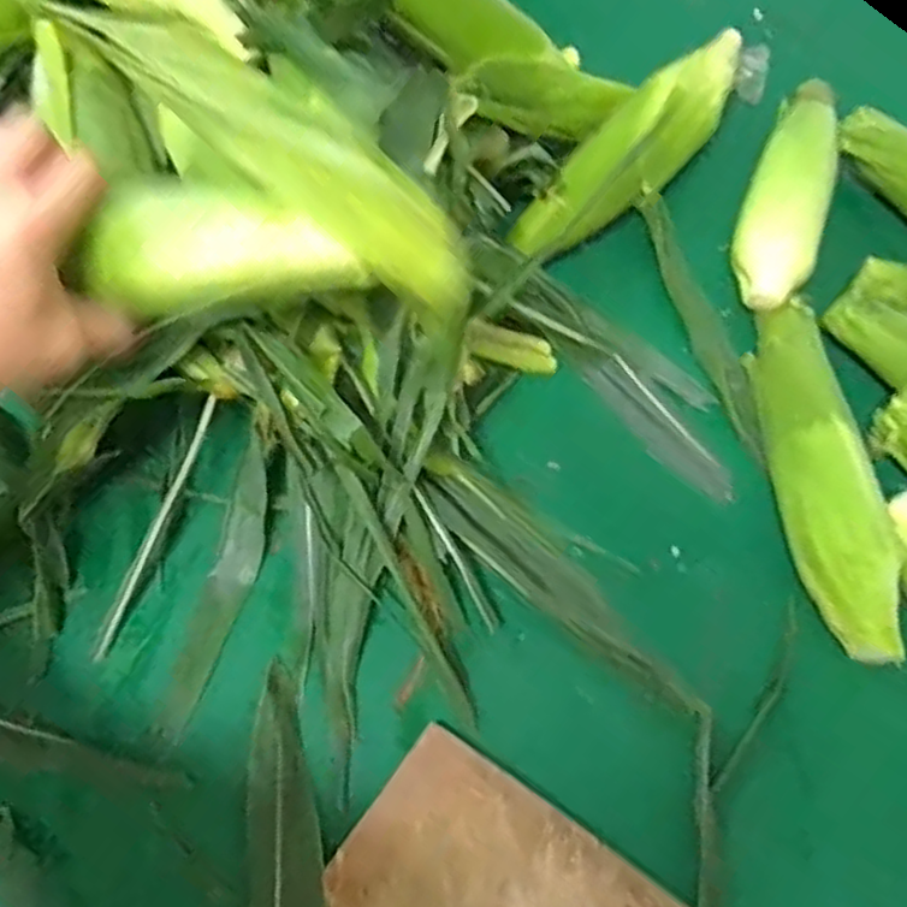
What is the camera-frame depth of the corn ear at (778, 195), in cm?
63.4
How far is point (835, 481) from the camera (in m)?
0.51
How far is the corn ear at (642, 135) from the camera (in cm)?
64.9
